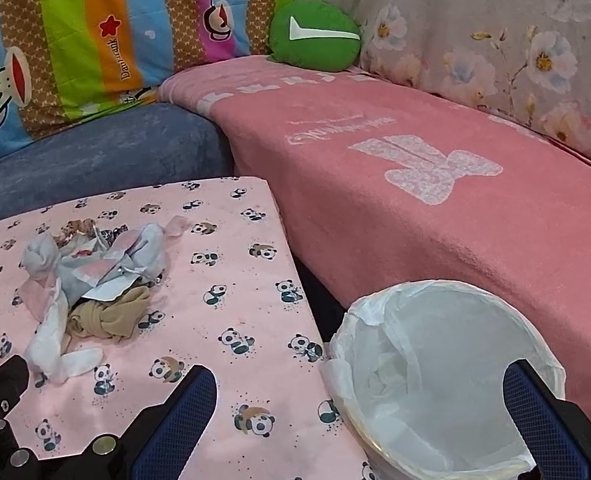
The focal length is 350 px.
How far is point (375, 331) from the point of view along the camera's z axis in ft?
1.17

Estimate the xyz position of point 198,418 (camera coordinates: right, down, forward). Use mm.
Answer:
(-32, 54, 98)

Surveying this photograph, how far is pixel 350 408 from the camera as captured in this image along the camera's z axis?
26.7 cm

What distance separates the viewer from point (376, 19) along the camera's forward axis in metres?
1.07

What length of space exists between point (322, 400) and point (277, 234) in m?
0.25

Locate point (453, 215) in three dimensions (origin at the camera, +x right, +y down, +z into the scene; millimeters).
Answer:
(220, -37, 465)

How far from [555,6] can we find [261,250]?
945 millimetres

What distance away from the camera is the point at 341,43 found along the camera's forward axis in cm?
117.7

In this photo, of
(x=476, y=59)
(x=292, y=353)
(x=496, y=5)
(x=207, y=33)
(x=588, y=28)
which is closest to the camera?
(x=292, y=353)

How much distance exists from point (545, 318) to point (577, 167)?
569 millimetres

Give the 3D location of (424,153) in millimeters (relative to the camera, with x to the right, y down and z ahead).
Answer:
(236, -166, 626)

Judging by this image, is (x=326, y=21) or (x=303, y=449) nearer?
(x=303, y=449)

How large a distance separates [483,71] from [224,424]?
1.08 meters

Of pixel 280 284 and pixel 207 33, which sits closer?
pixel 280 284

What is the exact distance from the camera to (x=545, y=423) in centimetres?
6.7

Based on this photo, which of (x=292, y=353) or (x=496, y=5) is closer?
(x=292, y=353)

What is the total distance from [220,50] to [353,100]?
572 mm

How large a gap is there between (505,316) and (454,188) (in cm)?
23.9

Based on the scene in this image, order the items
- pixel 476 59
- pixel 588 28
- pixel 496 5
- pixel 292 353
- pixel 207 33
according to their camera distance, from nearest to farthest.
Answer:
pixel 292 353 → pixel 588 28 → pixel 496 5 → pixel 476 59 → pixel 207 33

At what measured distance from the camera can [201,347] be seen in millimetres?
335

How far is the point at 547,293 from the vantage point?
349 mm

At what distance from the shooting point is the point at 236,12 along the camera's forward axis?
3.480 feet

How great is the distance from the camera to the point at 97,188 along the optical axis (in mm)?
701
